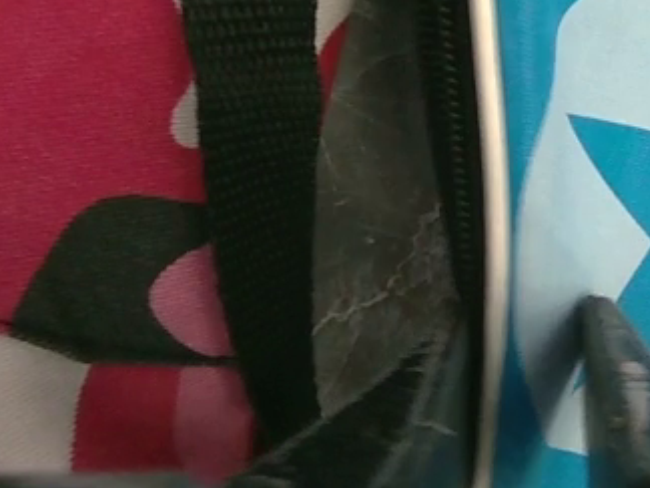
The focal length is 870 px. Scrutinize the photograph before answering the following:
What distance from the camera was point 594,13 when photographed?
126 mm

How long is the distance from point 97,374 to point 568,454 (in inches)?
2.96

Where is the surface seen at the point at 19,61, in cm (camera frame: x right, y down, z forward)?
(-4.0, -2.5, 12.9)

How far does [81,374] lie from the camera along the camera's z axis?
0.14 metres

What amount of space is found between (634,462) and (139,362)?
83 mm

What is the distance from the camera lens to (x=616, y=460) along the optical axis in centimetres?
9.0

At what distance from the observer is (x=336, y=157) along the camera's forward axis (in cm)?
13.5

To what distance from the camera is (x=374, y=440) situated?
0.09 meters

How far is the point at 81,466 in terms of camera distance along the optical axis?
14.5 centimetres

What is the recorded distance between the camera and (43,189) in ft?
0.43

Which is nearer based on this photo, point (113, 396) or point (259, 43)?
point (259, 43)

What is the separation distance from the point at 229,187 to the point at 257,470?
0.170ft

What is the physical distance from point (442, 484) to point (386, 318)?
40 mm

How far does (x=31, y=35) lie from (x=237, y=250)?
0.04 m

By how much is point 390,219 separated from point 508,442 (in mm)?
41

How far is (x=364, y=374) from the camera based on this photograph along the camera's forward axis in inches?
5.60

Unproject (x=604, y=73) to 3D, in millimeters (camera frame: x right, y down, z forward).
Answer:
(43, -26, 128)

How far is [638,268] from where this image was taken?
13.5cm

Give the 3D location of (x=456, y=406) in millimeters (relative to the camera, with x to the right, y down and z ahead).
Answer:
(18, 22, 117)

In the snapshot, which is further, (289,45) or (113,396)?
(113,396)
